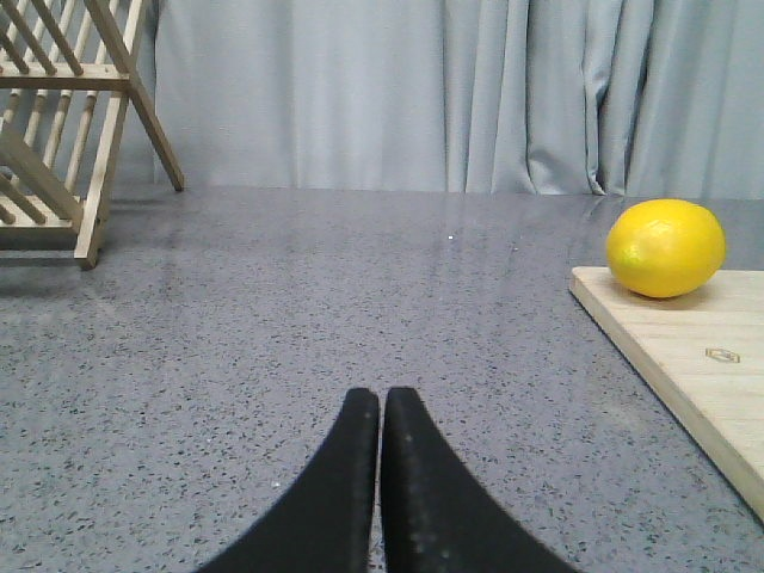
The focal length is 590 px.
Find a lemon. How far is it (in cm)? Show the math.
Position in the image: (665, 246)
Edge pixels: (666, 198), (666, 297)
Apparent size = 297 - 198 = 99 px
Physical size ≈ 6.6 cm
Distance from the camera = focal length * physical size / apparent size = 590 * 6.6 / 99 = 39.3 cm
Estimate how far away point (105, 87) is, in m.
0.527
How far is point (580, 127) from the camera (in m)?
0.730
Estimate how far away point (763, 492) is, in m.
0.230
